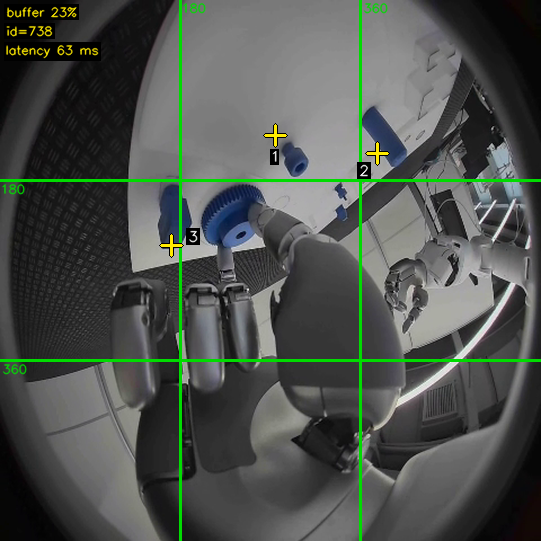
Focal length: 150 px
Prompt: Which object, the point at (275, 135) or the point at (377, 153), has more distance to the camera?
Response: The point at (377, 153).

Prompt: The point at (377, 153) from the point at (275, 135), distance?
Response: 17.3 cm.

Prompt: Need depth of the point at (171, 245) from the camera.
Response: 8.3 cm.

